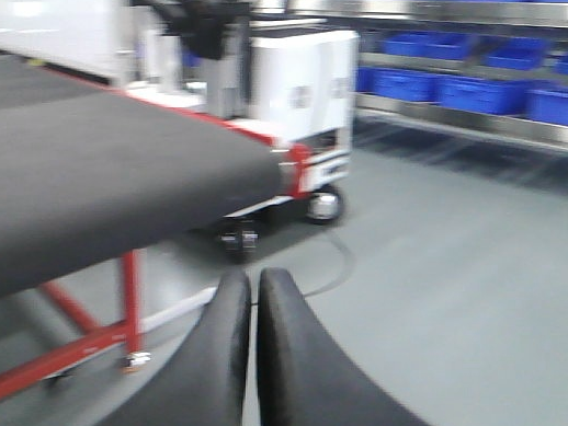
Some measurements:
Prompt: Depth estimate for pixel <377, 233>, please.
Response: Approx. 238 centimetres.

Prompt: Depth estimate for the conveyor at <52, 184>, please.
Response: Approx. 68 centimetres.

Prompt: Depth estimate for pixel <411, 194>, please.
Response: Approx. 282 centimetres.

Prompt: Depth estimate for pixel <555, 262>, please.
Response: Approx. 217 centimetres.

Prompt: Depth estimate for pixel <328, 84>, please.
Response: Approx. 211 centimetres.

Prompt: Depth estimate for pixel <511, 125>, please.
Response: Approx. 286 centimetres.

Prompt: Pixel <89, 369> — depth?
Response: Approx. 143 centimetres.

